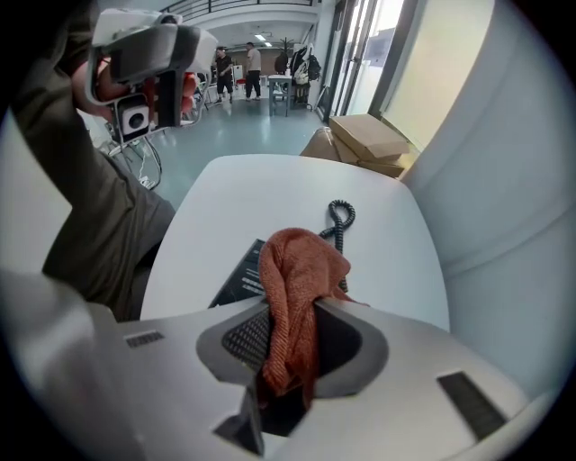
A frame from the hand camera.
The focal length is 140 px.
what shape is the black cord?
It's a coiled spiral that bends into a loop at the far end.
Range to the spot at pixel (x=223, y=228) in millimeters? A rough figure will do. Answer in a sentence.
Measured from the camera, the spot at pixel (x=223, y=228) is 226 mm away.
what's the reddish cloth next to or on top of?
The cloth is between the gripper's jaws, partly covering a black object with a cord.
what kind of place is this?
It's an indoor workspace, like an office or lab, with people standing in the background.
How far is it from the white counter at (x=269, y=189) over to the black desk phone at (x=238, y=275) in millimeters? A rough figure will do. Answer in a sentence.
Measured point to point, the white counter at (x=269, y=189) and the black desk phone at (x=238, y=275) are 192 mm apart.
